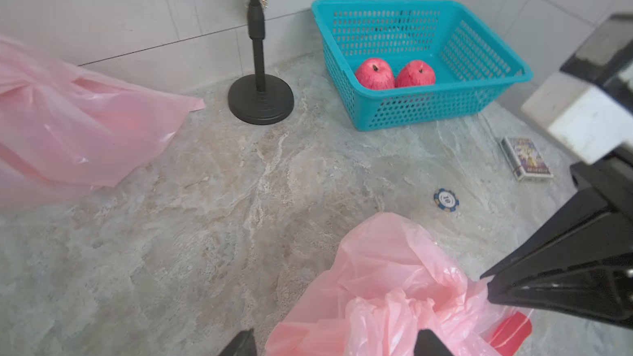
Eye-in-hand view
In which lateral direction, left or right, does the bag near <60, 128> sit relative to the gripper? left
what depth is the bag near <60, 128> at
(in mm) ~258 millimetres
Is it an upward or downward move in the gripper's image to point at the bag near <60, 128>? up
